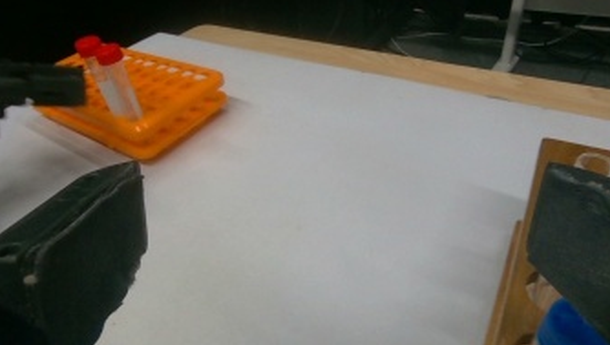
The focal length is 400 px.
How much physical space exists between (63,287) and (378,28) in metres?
1.958

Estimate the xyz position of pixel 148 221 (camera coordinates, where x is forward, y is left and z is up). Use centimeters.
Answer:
(33.1, 13.1, -4.1)

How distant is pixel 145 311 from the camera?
267 millimetres

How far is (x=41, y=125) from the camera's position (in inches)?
18.72

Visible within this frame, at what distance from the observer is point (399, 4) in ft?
6.375

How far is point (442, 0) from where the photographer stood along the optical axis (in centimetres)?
170.8

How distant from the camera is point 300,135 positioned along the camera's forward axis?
0.400 metres

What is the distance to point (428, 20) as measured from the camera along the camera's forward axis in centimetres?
209.5

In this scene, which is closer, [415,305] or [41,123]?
[415,305]

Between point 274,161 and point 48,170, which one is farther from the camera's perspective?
point 48,170

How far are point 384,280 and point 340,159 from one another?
5.12 inches

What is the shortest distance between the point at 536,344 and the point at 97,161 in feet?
1.319

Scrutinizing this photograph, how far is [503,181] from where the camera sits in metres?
0.322

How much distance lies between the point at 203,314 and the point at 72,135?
1.005 ft

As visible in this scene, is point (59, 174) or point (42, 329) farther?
point (59, 174)

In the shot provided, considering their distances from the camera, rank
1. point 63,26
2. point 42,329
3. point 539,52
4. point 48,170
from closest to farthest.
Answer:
1. point 42,329
2. point 48,170
3. point 63,26
4. point 539,52

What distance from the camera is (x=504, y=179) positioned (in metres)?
0.323

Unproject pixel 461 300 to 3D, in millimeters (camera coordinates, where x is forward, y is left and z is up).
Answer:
(250, -96, -79)

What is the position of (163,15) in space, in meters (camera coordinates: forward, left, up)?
(1.396, 0.512, 0.569)

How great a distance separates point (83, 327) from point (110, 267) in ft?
0.037

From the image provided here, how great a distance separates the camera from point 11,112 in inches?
20.06

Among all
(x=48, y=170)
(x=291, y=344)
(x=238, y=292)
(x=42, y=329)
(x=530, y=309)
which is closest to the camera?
(x=42, y=329)

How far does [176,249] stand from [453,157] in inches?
9.60
